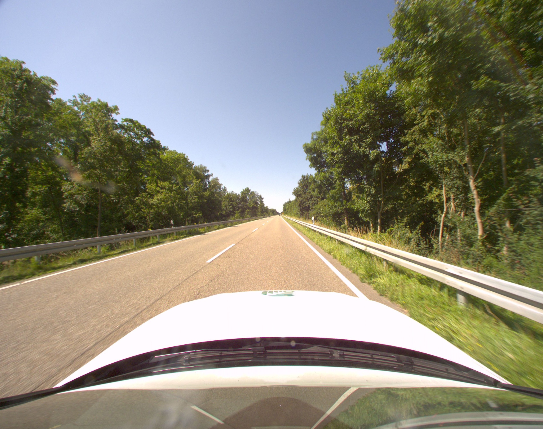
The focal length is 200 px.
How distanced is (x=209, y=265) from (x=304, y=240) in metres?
6.91

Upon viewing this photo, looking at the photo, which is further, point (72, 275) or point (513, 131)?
point (72, 275)

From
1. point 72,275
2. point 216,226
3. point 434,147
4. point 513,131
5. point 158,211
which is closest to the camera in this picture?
point 513,131

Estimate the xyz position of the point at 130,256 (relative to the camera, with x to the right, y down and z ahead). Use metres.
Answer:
(-5.61, 1.66, 7.88)

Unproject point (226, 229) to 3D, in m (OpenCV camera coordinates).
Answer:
(-5.21, 1.75, 21.84)

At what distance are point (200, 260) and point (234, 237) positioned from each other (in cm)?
724

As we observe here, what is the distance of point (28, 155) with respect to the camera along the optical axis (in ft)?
42.2

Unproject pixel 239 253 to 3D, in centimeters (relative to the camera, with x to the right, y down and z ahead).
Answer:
(-142, 158, 814)

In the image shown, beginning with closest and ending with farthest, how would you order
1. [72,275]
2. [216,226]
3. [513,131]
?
[513,131] → [72,275] → [216,226]

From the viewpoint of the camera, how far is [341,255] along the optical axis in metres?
6.47

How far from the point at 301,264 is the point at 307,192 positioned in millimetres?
37012

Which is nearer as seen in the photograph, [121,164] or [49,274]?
[49,274]

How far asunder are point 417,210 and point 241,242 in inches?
904

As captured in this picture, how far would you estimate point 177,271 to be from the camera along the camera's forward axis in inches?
225

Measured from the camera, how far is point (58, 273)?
5.67m

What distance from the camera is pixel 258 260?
22.4 ft

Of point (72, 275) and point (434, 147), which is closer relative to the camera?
point (72, 275)

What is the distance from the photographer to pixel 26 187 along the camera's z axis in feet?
40.8

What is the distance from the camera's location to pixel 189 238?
1424 centimetres

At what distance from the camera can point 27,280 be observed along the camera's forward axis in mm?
5082

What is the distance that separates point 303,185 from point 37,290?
4194 cm

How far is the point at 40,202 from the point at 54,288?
54.4 ft

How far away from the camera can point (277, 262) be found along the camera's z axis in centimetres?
661
